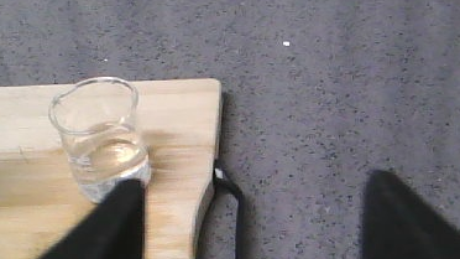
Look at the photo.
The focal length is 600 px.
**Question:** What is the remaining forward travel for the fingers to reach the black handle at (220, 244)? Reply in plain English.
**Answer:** About 18.9 cm, forward only.

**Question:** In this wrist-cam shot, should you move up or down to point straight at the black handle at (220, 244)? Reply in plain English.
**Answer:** Shift down, then it points at the black handle at (220, 244).

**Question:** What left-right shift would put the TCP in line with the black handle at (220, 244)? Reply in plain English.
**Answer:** My estimate is 2.1 cm left.

